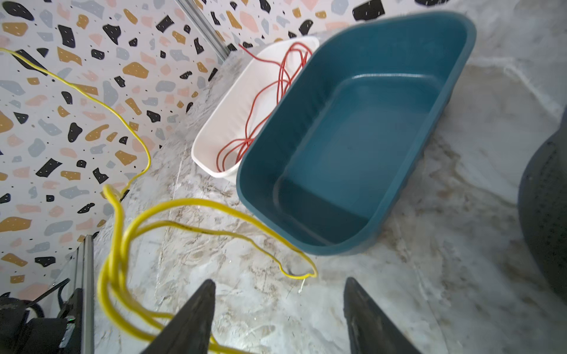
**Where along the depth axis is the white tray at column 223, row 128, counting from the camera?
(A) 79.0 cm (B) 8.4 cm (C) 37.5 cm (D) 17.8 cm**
C

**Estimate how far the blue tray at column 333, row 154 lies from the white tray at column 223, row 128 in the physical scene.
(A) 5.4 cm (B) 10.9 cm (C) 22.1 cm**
C

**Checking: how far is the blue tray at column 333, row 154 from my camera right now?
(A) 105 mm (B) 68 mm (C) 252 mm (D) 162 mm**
C

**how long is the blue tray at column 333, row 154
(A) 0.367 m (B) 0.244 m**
B

